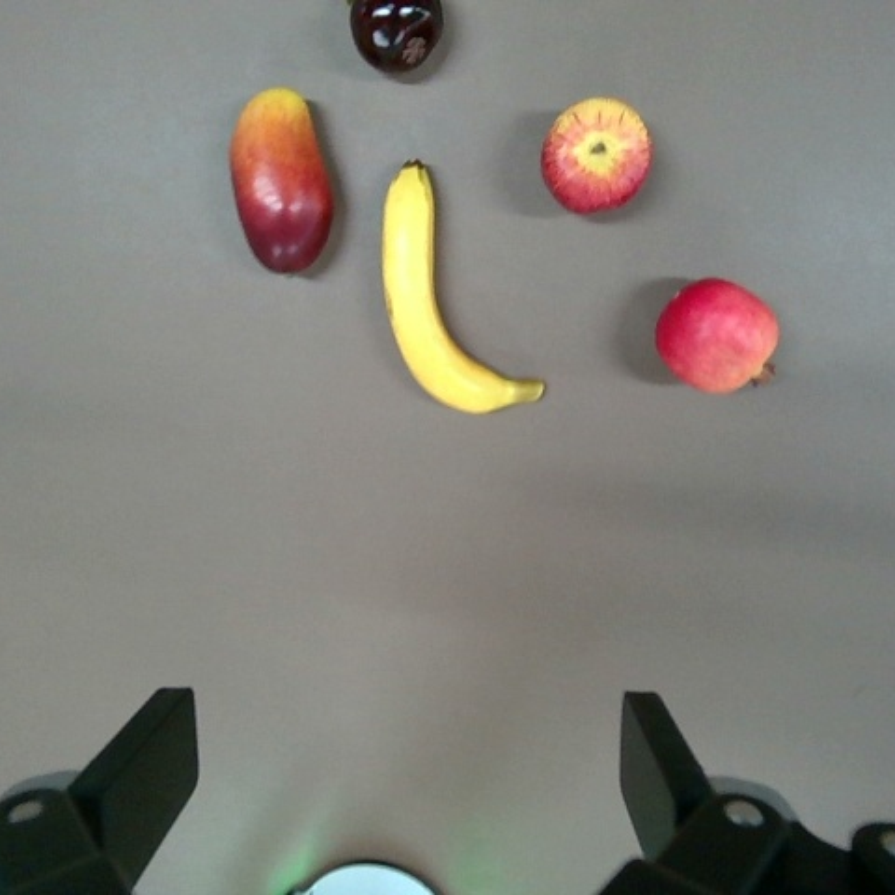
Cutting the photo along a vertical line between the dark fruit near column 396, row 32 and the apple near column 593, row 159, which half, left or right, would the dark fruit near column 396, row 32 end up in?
left
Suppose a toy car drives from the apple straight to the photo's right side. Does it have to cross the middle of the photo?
no
